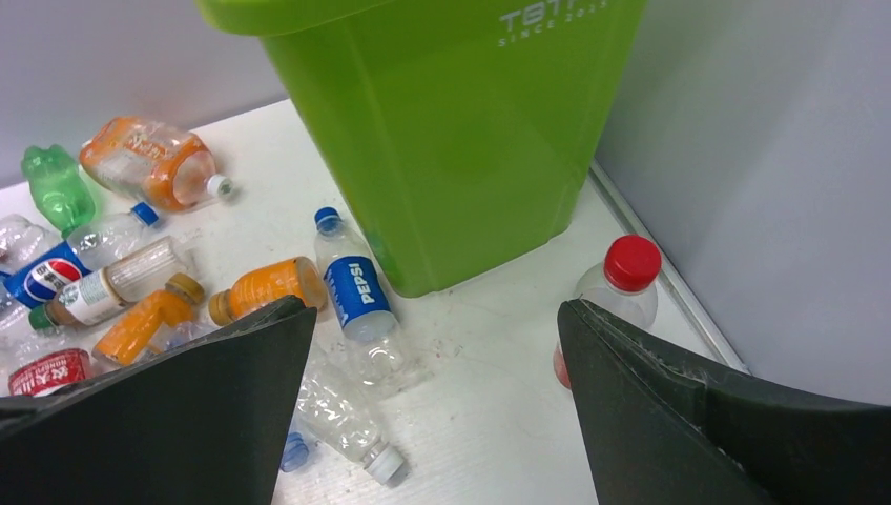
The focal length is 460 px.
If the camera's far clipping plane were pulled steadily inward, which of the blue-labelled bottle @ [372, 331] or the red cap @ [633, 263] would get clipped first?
the blue-labelled bottle
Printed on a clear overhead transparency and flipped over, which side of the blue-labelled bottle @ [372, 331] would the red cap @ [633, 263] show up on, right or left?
left
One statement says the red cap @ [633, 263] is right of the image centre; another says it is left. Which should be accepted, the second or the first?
the first
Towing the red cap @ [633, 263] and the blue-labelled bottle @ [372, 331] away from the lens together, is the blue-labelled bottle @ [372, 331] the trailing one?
no
